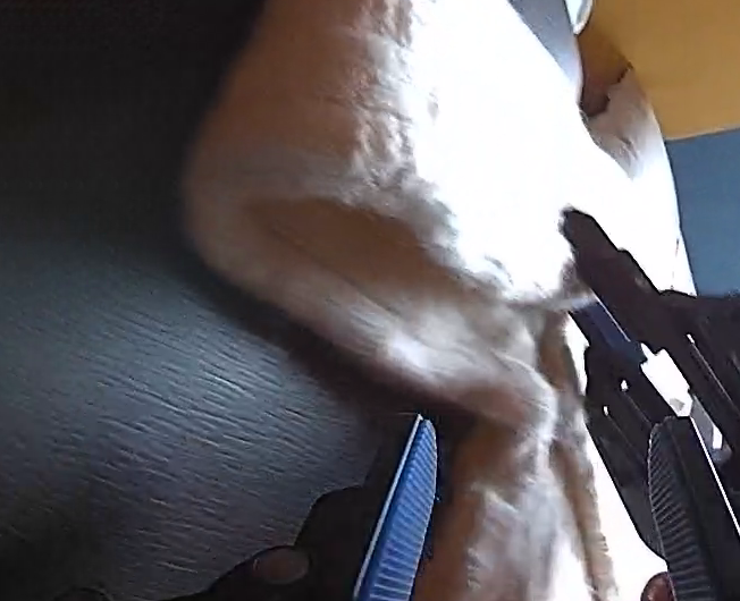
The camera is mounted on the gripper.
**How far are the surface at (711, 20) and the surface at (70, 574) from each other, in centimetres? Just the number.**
92.8

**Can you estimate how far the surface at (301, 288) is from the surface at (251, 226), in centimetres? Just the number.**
2.1

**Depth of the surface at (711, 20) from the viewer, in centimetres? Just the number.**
78.0

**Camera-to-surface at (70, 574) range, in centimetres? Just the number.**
10.8

